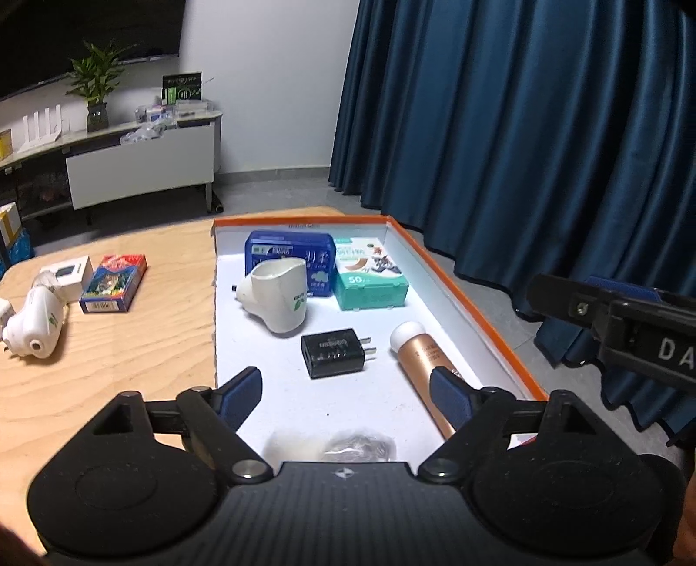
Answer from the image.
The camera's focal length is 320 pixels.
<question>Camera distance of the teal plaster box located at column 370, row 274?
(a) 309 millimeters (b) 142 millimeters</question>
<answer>(a) 309 millimeters</answer>
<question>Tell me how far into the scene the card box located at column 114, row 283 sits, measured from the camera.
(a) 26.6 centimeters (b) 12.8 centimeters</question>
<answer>(a) 26.6 centimeters</answer>
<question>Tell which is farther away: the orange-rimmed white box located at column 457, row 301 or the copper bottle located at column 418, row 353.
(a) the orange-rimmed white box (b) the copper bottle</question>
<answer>(a) the orange-rimmed white box</answer>
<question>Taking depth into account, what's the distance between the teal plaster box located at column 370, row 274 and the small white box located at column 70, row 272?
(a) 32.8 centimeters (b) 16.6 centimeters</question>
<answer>(a) 32.8 centimeters</answer>
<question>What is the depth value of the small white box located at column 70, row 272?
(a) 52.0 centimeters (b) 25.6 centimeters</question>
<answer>(b) 25.6 centimeters</answer>
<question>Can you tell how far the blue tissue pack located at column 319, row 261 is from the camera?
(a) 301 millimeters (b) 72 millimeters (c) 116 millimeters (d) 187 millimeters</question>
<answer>(a) 301 millimeters</answer>
